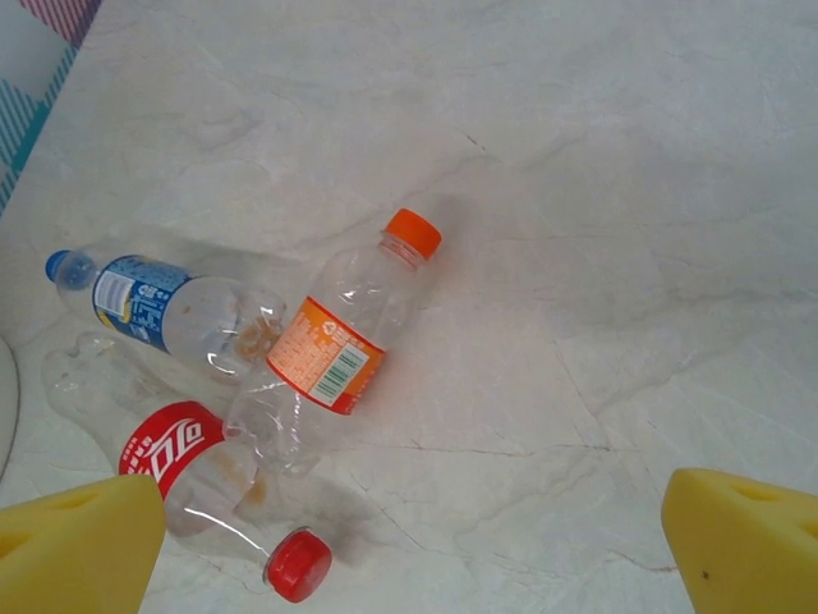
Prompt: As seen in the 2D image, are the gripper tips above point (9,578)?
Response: yes

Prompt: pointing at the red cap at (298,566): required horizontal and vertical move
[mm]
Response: left: 52, down: 142

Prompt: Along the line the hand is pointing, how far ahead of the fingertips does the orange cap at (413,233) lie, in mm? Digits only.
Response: 194

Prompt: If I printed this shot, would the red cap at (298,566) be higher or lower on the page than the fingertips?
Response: lower

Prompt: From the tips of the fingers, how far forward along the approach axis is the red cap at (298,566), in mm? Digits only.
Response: 91

